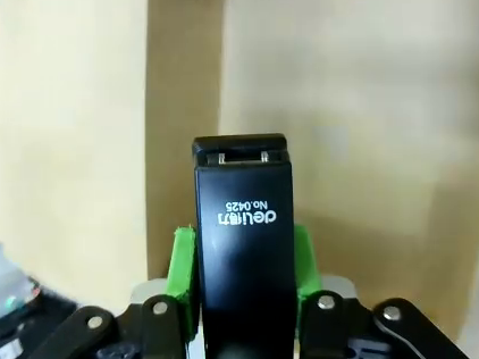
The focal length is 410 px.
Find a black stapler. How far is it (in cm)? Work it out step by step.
Position in the image: (242, 201)
Endpoints: (198, 269), (295, 265)
Apparent span = sqrt((295 - 198)^2 + (269 - 265)^2) = 97 px
Physical span ≈ 2.7 cm
Distance = focal length * physical span / apparent span = 410 * 2.7 / 97 = 11.4 cm
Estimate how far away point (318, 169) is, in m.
0.269
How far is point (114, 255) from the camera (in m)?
0.248
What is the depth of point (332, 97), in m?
0.256
